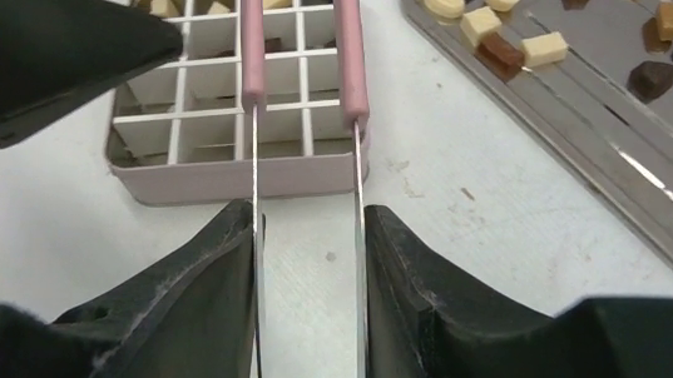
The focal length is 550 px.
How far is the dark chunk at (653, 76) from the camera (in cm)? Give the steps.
True size ≈ 3.3 cm
Edge pixels: (635, 95), (667, 63)
Size in the image = √((667 − 635)² + (95 − 63)²) = 45 px
Distance from the camera = focal length × true size / size in the image = 550 × 3.3 / 45 = 40.3 cm
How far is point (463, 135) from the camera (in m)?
0.423
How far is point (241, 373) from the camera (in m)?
0.107
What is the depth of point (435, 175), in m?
0.408
